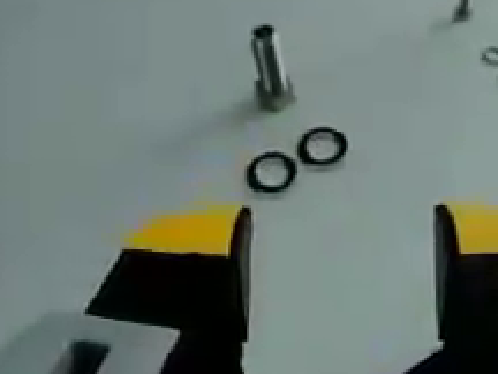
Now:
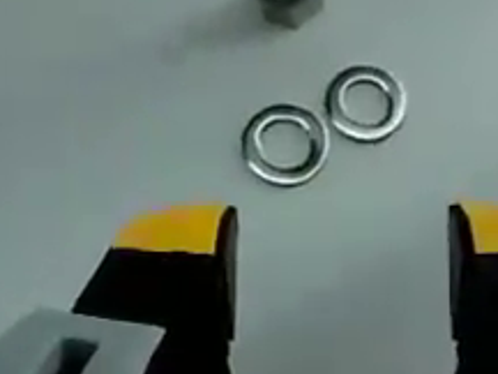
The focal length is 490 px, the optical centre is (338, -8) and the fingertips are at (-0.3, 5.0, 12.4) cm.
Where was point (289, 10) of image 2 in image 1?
[273, 100]
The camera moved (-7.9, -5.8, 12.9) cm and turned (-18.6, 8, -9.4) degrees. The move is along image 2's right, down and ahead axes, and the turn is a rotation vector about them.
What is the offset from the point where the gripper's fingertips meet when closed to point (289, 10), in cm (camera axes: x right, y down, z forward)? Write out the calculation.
In image 1: (273, 100)
Lens distortion: small
Without the rotation = (273, 100) rotated by (18.6, -8, 9.4) degrees = (199, -78)
Parallax in x = 199 - 289 = -90 px
Pixels from centre = 199 - 338 = -139 px
Depth = (focal length * move right - pixels from centre * move ahead) / parallax = (490 * (-7.9) - (-139) * 12.9) / (-90) = (-3871 - (-1793.1)) / (-90) = -2077.9 / (-90) = 23.1 cm
Right of the camera = (x - centre x) * depth / focal length = (289 - 338) * 23.1 / 490 = -2.3 cm
Down from the camera = (y - centre y) * depth / focal length = (10 - (-8)) * 23.1 / 490 = 0.8 cm
From the fingertips = (right, down, depth) - fingertips = (-2.3, 0.8, 23.1) - (-0.3, 5.0, 12.4) = (-2.0, -4.2, 10.7) cm
Would the fingertips close on that exact spot? no
